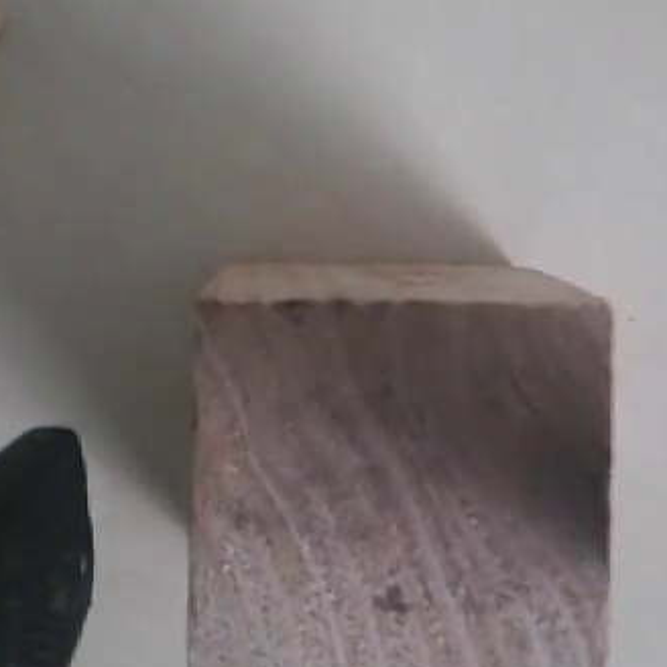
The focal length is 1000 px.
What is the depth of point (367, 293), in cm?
12.2
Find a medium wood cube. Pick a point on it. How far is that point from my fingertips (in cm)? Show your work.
Where the fingertips would meet: at (389, 500), depth ≈ 12.0 cm
Medium wood cube: at (401, 546), depth ≈ 11.6 cm
Ahead = object depth − fingertip depth = 11.6 − 12.0 = -0.4 cm
Right of the fingertips ≈ 0.1 cm
Down from the fingertips ≈ 0.4 cm
Total distance = √(ahead² + right² + down²) = √((-0.4)² + 0.1² + 0.4²) = 0.6 cm
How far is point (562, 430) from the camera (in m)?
0.115
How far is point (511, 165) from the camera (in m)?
0.167
